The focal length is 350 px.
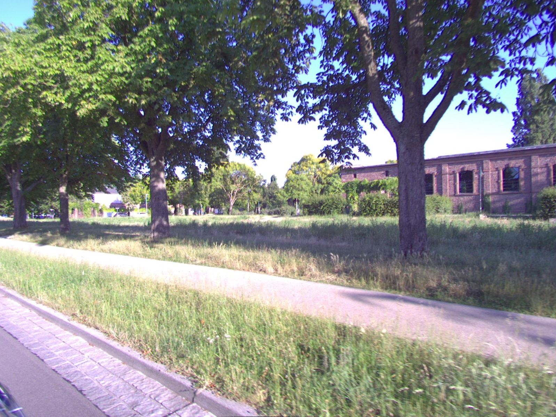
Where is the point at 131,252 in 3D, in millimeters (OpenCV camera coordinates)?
(-4056, 1174, 9433)

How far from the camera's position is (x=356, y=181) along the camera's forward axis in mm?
37286

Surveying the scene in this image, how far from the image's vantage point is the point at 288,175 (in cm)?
4808

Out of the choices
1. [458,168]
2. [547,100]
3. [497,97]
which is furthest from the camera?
[458,168]

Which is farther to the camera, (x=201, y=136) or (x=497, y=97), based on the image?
(x=201, y=136)

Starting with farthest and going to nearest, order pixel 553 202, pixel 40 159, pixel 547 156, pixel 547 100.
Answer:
1. pixel 547 156
2. pixel 553 202
3. pixel 40 159
4. pixel 547 100

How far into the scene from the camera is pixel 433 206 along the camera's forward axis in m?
33.3

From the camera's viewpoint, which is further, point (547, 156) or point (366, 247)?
point (547, 156)

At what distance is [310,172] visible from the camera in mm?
51846

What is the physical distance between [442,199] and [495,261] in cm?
3281

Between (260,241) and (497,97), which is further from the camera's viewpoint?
(260,241)

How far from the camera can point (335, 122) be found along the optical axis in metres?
10.4

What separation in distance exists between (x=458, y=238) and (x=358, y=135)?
4.56 meters

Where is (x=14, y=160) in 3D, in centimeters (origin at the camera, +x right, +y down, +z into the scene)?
(-2064, -371, 2624)

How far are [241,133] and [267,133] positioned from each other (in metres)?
1.38

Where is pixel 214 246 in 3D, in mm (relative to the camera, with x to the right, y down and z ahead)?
(-1651, 970, 8973)

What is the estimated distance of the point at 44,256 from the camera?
7.88 metres

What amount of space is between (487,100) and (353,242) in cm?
385

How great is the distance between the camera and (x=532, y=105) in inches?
331

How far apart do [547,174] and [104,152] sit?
40889mm

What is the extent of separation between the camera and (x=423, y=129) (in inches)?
287

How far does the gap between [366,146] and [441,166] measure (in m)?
34.7

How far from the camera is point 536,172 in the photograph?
36.9 m
